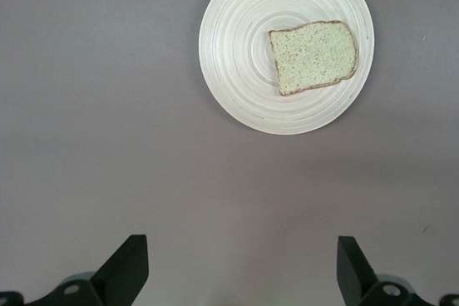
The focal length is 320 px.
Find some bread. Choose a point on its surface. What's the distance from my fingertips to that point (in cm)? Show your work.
Where the fingertips would meet: at (242, 255), depth: about 16.4 cm
Bread: at (316, 52), depth: about 55.8 cm
Forward = object depth - fingertip depth = 55.8 - 16.4 = 39.4 cm
Right of the fingertips: about 10.3 cm
Down from the fingertips: about -20.2 cm
Straight-line distance = sqrt(forward^2 + right^2 + down^2) = sqrt(39.4^2 + 10.3^2 + (-20.2)^2) = 45.5 cm
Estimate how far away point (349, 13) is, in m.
0.546
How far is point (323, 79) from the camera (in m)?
0.562
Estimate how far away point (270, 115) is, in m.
0.600
